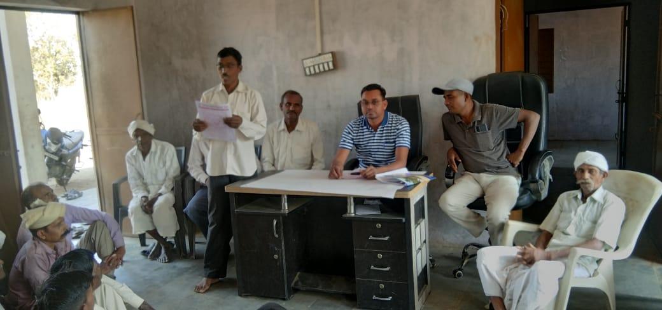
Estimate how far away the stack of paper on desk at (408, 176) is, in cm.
287.7
